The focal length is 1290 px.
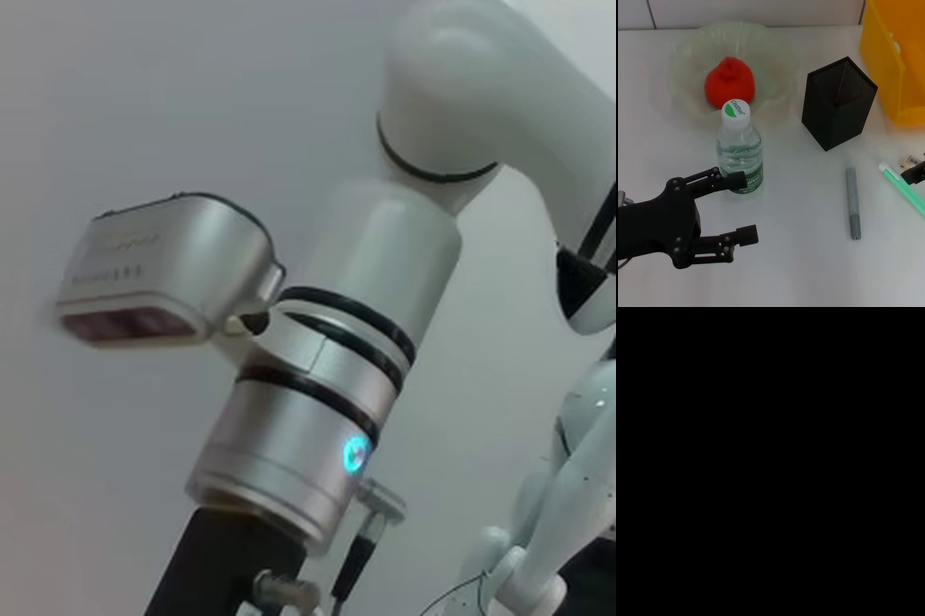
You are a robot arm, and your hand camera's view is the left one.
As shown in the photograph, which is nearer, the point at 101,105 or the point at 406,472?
the point at 101,105

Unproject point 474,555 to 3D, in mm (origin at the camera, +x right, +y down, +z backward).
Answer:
(261, 389, -2054)

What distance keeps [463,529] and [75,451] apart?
1.572 meters

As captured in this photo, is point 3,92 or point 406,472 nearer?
point 3,92

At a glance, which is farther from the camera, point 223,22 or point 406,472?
point 406,472

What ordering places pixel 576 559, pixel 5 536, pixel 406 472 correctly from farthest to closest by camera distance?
pixel 406 472, pixel 576 559, pixel 5 536

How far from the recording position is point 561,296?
2.126 m

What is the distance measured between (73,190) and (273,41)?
0.163m

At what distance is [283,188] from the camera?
2.776ft

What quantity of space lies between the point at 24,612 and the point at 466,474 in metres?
1.571

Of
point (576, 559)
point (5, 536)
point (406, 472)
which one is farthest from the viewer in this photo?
point (406, 472)

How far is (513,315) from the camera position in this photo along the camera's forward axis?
2339mm

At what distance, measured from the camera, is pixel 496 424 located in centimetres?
232.6

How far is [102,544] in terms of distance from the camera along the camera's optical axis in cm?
82.8

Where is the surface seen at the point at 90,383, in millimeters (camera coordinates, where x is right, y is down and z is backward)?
(-142, 49, -836)

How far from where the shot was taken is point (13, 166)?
84.2 cm

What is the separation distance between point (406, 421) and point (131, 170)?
153.2cm

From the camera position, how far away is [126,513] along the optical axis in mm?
830

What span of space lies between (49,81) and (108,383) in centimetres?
20.3

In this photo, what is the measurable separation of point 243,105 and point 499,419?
156.4 centimetres

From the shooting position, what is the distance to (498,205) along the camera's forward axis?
2.340 metres

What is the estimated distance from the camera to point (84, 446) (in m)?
0.832

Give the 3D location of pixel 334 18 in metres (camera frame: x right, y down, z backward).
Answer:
(0.017, -0.190, -0.853)
